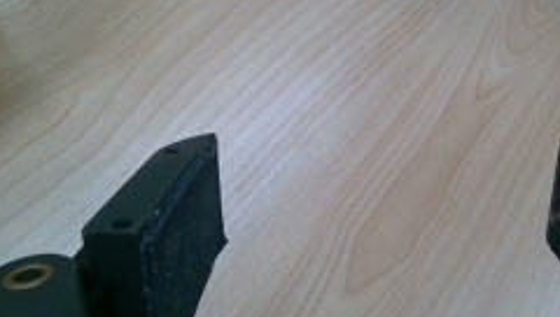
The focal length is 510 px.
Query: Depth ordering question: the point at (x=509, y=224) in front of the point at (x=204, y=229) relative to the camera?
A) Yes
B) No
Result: B)
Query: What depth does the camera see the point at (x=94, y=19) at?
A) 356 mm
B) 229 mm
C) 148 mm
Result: B)
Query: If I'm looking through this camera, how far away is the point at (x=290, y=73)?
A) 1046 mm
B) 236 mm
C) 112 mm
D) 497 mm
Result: B)
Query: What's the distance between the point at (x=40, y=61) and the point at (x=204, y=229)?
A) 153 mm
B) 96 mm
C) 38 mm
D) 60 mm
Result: A)
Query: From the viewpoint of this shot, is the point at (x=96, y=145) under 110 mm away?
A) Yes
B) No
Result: B)
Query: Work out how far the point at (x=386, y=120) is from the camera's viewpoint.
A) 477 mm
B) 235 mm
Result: B)
